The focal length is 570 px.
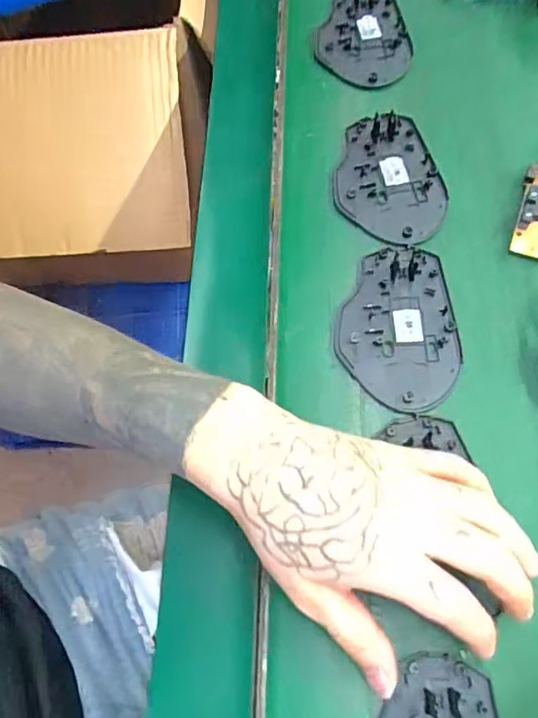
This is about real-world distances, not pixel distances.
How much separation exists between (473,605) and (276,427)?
117 millimetres

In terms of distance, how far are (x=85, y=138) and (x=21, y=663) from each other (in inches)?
15.92

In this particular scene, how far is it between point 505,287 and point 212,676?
28.7 cm

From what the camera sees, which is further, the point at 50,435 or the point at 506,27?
the point at 506,27

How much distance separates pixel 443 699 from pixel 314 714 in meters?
0.063

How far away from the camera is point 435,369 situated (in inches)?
13.69

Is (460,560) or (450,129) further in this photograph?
(450,129)

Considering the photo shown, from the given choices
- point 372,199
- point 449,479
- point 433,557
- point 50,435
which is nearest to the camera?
point 433,557

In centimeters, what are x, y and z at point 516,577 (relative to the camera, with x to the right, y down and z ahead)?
(11.2, 9.9, 26.3)

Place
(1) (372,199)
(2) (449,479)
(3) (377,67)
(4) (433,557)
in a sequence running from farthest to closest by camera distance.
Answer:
1. (3) (377,67)
2. (1) (372,199)
3. (2) (449,479)
4. (4) (433,557)

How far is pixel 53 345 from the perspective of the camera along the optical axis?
0.985 feet

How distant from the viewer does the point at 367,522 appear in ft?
0.801

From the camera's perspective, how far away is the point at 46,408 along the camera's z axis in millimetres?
293

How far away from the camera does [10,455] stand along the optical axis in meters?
1.126

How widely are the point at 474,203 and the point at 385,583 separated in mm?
271

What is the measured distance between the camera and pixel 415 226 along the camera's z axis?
0.390m

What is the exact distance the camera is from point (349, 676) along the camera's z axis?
0.937ft

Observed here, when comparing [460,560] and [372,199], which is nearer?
[460,560]

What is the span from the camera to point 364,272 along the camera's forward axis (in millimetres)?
376

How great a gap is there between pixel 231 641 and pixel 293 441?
0.117 m

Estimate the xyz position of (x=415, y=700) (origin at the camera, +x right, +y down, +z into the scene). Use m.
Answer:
(0.071, 0.165, 0.278)

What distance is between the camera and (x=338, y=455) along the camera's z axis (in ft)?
0.867

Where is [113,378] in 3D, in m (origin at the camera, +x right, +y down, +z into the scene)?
(-0.079, 0.010, 0.287)
